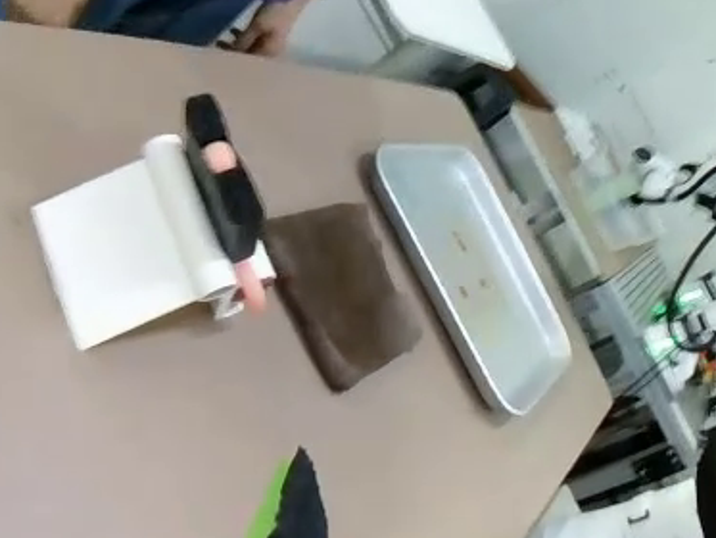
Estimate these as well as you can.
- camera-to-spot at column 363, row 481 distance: 57.6 centimeters
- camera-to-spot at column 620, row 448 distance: 216.5 centimeters
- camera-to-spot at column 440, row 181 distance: 96.7 centimeters
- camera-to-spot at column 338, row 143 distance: 79.6 centimeters
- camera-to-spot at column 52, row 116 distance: 48.3 centimeters
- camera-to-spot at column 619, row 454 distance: 216.8 centimeters
